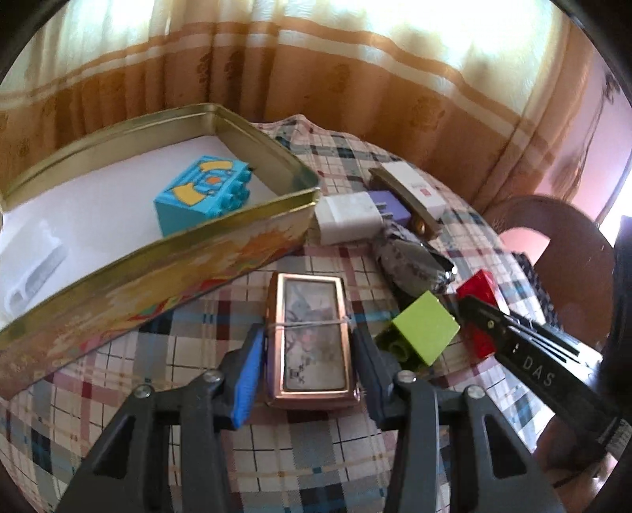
width across the gold tin at (310,373) = 1.5 in
the green block camera depth = 4.6 in
depth order the teal toy brick at (211,189) vs the gold tin at (310,373) - farther = the teal toy brick
the gold tin at (310,373) / the green block at (426,324) distance = 2.6 in
